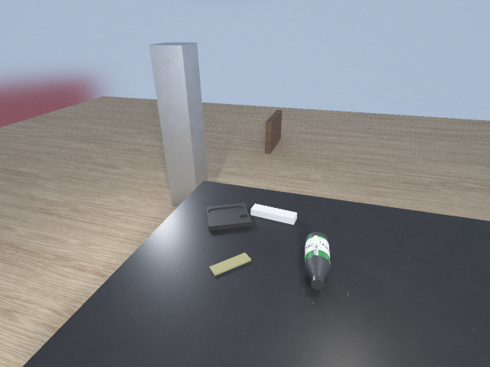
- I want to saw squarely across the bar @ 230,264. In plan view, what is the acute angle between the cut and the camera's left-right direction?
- 60 deg
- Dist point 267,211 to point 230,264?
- 9.8 inches
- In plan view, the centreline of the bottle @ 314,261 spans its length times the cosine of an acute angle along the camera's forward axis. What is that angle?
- 11 deg
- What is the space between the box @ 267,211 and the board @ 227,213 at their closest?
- 0.4 inches
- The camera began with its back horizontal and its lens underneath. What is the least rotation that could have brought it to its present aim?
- 62 deg
